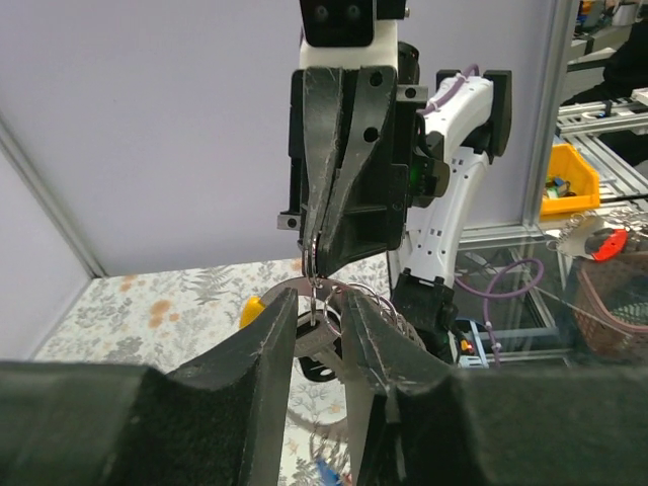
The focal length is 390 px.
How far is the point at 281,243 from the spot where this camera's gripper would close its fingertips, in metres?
0.778

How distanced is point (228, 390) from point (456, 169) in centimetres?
54.3

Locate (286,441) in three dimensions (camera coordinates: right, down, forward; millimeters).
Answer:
(-57, 270, 547)

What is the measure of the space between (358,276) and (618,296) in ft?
1.469

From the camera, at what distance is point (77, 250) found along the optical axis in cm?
93.5

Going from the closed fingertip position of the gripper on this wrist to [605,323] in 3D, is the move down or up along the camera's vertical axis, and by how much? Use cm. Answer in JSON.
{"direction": "down", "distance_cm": 9.9}

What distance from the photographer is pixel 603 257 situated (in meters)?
0.713

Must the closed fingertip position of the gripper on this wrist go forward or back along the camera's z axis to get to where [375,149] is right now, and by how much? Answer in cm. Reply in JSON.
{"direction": "forward", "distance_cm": 4.6}

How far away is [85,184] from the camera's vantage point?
2.777ft

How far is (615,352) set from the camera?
569mm

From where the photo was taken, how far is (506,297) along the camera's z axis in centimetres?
68.0

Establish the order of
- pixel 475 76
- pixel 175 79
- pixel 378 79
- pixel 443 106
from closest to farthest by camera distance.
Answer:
pixel 378 79
pixel 443 106
pixel 475 76
pixel 175 79

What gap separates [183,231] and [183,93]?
31.8 cm

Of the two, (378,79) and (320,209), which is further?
(378,79)

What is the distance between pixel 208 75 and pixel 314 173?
24.26 inches

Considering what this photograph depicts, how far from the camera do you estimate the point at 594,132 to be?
110.5cm

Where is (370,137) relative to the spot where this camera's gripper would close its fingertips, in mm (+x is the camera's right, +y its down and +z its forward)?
(26, -76, 52)

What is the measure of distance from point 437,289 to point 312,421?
26.1 cm

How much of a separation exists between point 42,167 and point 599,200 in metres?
1.168

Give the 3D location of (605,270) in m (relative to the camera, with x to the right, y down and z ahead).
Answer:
(0.501, 0.040, 0.698)

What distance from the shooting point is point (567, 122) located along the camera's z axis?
3.778 ft

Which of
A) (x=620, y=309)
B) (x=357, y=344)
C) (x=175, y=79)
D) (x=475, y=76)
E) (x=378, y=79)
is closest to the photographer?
(x=357, y=344)

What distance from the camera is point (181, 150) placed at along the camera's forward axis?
0.789 meters

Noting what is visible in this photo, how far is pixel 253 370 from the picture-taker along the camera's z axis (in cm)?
7.3

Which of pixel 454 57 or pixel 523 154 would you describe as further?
pixel 523 154

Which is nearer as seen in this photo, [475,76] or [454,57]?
[475,76]

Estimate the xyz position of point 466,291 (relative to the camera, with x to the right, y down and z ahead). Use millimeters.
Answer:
(253, 77, 713)
